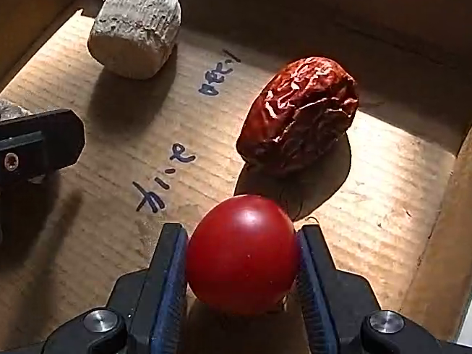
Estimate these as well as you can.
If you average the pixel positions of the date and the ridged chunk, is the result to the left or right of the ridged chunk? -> right
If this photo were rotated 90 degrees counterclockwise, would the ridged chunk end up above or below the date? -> below
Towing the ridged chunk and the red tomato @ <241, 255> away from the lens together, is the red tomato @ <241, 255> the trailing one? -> yes
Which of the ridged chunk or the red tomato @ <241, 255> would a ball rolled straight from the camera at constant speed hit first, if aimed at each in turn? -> the red tomato
